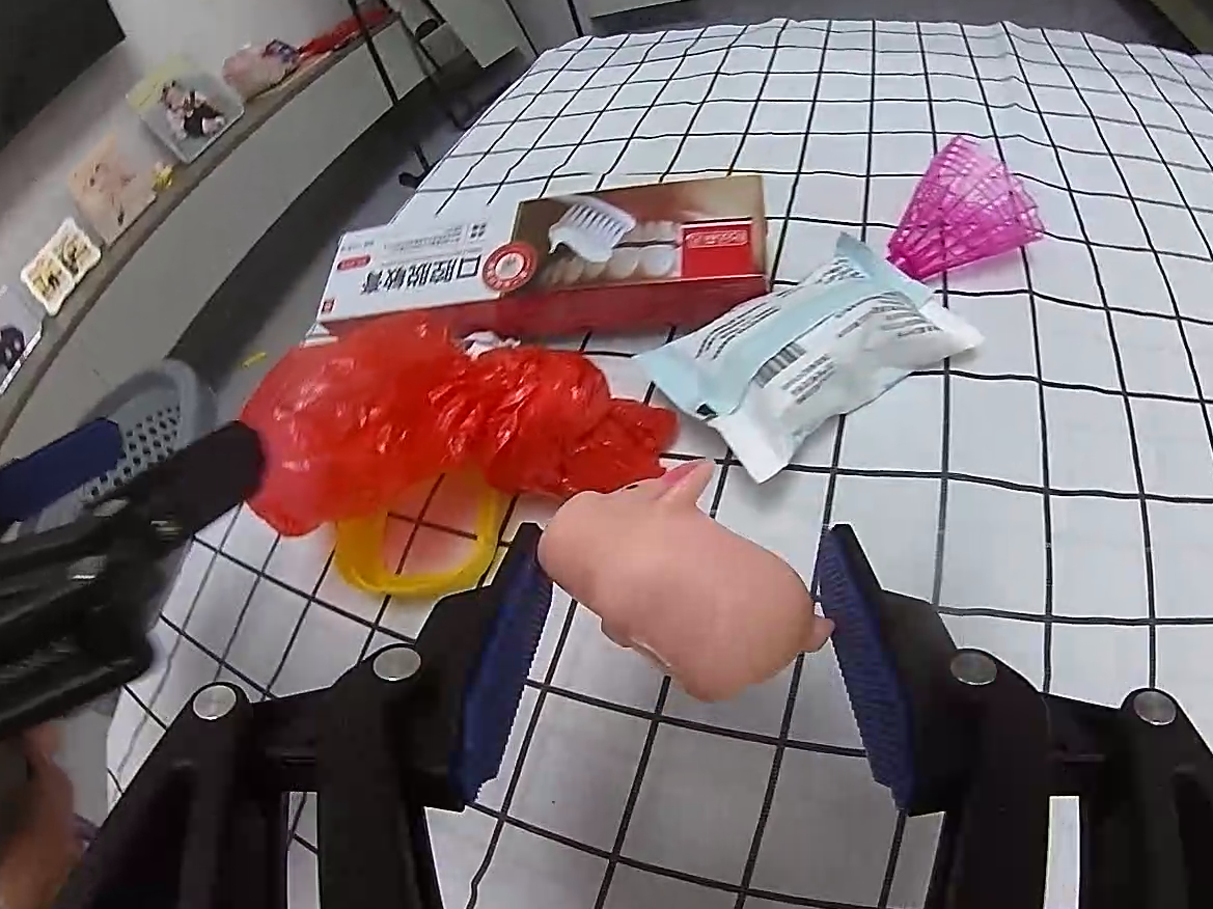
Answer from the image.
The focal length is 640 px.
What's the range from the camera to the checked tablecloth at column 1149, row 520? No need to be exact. About 176mm
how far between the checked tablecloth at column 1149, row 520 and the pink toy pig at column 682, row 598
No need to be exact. About 183mm
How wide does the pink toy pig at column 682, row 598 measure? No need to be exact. About 27mm
